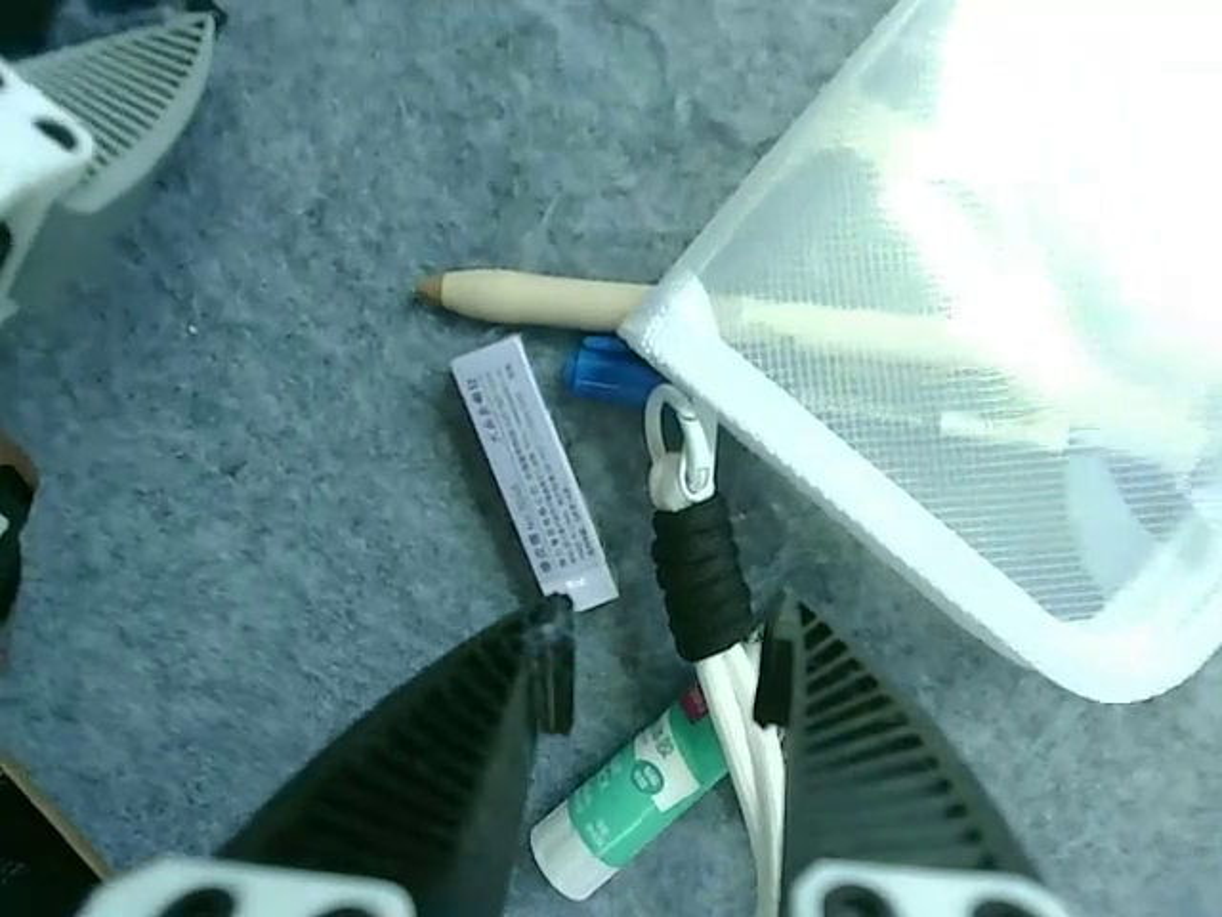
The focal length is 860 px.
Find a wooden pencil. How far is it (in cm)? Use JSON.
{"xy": [545, 295], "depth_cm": 17.9}
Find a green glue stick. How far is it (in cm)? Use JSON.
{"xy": [631, 791], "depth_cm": 19.1}
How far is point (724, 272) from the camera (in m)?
0.182
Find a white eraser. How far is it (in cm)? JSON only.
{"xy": [537, 476], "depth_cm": 17.9}
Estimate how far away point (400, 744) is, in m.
0.094
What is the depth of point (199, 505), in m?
0.193
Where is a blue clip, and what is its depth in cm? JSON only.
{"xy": [608, 369], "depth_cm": 18.1}
